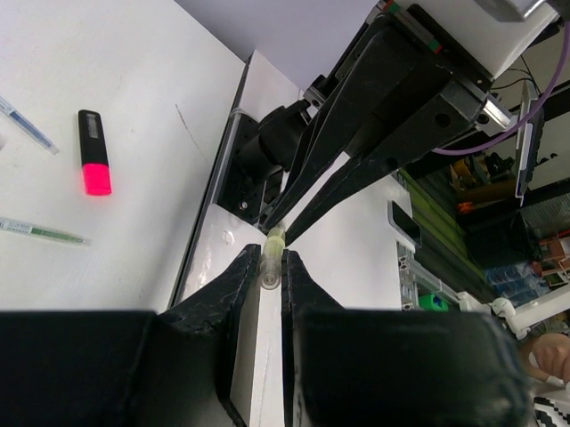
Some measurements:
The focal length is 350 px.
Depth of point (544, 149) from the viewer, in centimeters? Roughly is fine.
350 centimeters.
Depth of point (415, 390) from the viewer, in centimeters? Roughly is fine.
3 centimeters.
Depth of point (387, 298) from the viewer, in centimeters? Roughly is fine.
74 centimeters.
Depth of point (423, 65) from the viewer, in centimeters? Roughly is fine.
15 centimeters.
